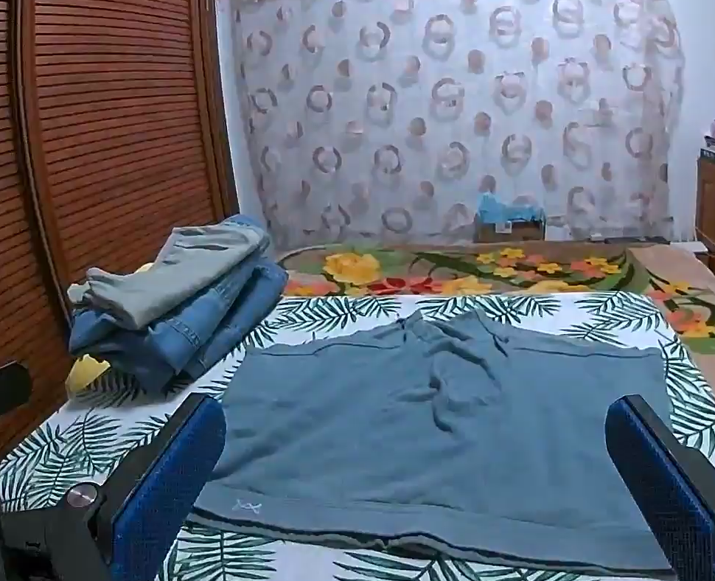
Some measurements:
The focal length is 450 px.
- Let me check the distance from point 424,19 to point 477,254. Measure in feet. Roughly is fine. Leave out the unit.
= 4
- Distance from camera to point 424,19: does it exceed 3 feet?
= Yes
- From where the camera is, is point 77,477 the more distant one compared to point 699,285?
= No
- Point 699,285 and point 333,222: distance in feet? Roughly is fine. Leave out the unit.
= 6
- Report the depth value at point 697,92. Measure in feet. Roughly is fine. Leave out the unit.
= 5
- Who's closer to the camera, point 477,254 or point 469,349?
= point 469,349
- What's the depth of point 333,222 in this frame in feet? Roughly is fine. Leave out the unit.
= 8
